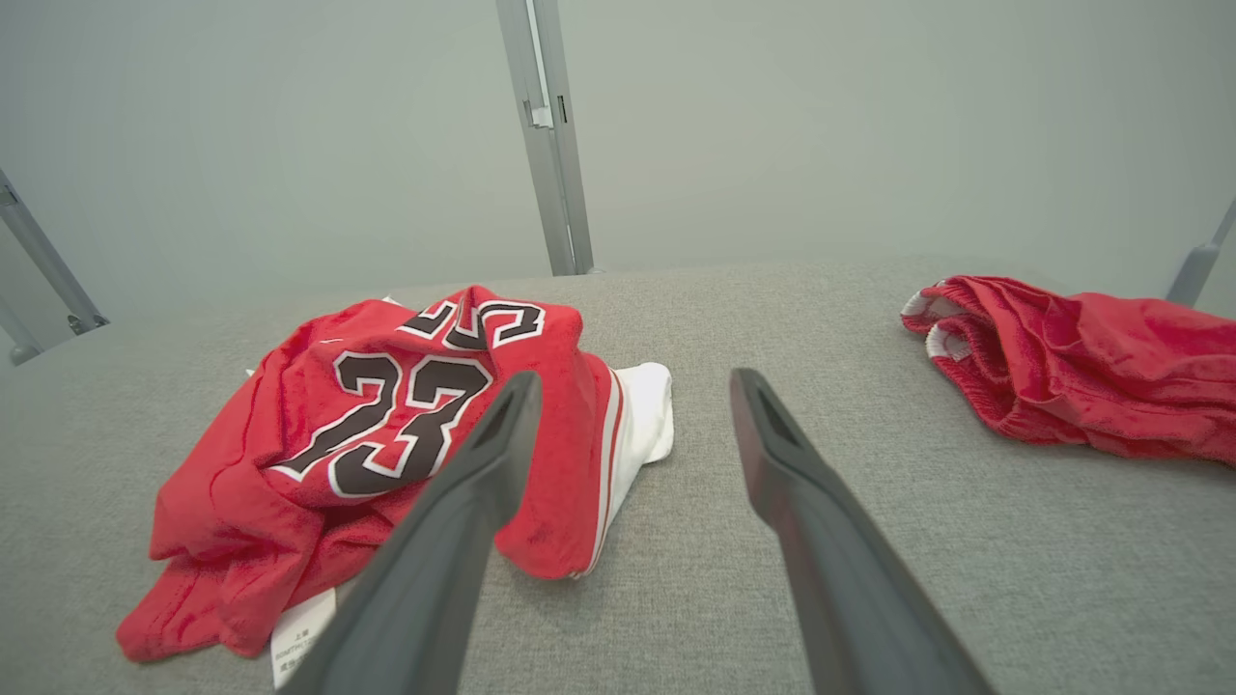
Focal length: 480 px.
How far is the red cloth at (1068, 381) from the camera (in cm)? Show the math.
Real size ≈ 7.1 cm
Edges: (1060, 443), (1081, 293)
Size in the image = sqrt((1081 - 1060)^2 + (443 - 293)^2) = 151 px
Distance = focal length * real size / size in the image = 480 * 7.1 / 151 = 22.6 cm
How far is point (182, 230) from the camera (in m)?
0.808
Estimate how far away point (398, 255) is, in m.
0.801
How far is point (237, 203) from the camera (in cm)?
77.4
